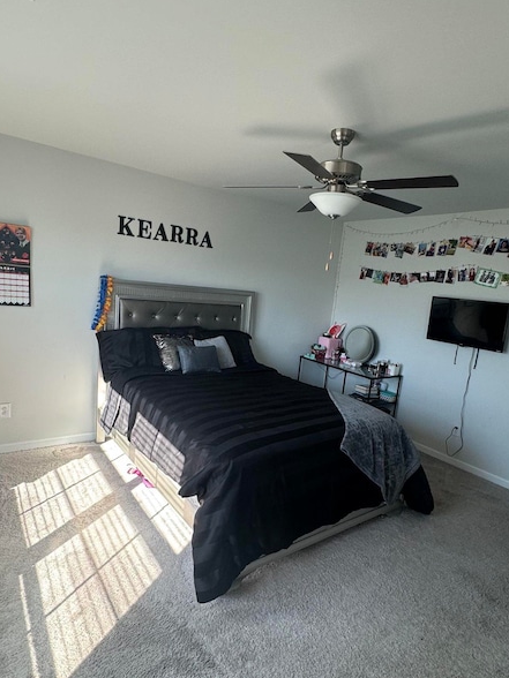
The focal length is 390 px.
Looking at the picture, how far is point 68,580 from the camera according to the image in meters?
1.93

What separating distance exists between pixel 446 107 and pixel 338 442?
6.04 feet

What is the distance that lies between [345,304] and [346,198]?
2893mm

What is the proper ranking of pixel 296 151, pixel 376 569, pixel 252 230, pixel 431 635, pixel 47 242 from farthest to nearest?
pixel 252 230
pixel 47 242
pixel 296 151
pixel 376 569
pixel 431 635

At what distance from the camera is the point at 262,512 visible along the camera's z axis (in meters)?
1.98

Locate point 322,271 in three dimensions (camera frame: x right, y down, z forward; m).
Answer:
(0.86, -0.82, 4.86)

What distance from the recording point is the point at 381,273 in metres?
4.48

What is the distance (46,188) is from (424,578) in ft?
12.3

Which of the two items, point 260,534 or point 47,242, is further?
point 47,242

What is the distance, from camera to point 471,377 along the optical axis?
363 centimetres

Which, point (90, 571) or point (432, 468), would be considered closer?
point (90, 571)

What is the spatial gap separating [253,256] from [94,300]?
1.72 metres

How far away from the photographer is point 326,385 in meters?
4.83

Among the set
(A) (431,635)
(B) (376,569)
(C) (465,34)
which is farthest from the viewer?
(B) (376,569)

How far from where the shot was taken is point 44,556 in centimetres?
208

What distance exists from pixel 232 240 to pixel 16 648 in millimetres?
3519

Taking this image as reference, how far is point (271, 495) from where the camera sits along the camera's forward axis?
201cm

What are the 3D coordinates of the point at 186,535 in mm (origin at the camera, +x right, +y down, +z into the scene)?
(-411, 1211, 2344)

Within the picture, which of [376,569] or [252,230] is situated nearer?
[376,569]

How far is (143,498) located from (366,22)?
281cm

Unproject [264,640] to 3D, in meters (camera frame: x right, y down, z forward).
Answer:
(0.05, 1.35, 1.67)

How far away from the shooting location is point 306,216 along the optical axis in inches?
180

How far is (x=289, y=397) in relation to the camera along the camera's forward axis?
3.00 meters
